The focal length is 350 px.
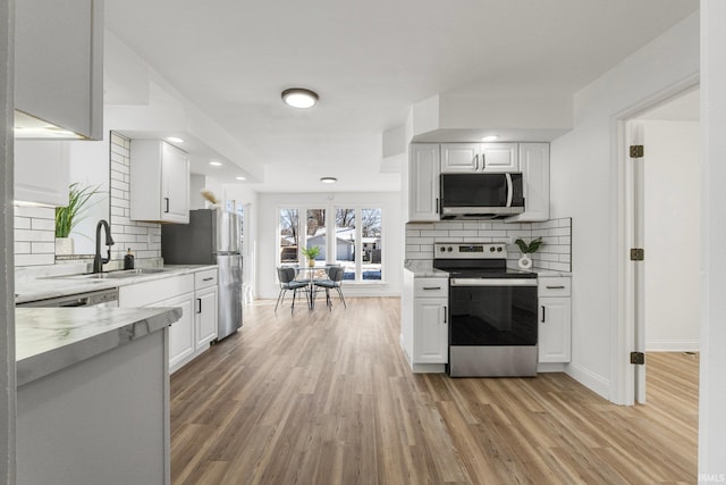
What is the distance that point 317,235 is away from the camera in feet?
25.2

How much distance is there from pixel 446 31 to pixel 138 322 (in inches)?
83.3

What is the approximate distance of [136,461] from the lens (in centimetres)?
92

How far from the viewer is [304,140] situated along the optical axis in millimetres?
4078

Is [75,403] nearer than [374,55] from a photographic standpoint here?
Yes

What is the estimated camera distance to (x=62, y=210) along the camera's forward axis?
257 cm

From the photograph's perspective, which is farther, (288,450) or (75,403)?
(288,450)

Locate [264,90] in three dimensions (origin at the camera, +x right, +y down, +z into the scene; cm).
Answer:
(-78, -121, 280)

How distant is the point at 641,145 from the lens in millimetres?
2516

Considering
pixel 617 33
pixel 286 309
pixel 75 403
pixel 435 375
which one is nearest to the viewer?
pixel 75 403

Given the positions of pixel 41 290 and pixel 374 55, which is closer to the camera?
pixel 41 290

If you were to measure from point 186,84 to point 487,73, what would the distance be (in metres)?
2.26

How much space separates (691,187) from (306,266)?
606 centimetres

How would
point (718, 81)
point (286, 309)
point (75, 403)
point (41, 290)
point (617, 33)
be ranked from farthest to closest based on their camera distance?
point (286, 309)
point (617, 33)
point (41, 290)
point (75, 403)
point (718, 81)

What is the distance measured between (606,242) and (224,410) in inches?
115

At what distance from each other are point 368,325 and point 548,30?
384 centimetres

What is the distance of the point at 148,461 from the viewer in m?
0.97

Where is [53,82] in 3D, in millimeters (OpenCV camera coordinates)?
(-621, -321, 710)

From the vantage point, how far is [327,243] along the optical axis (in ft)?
25.1

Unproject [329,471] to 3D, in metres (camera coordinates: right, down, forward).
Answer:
(-0.16, 1.12, 1.73)

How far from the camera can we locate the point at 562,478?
1682mm

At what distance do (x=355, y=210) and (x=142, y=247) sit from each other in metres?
4.69

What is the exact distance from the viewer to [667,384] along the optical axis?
2.79 meters
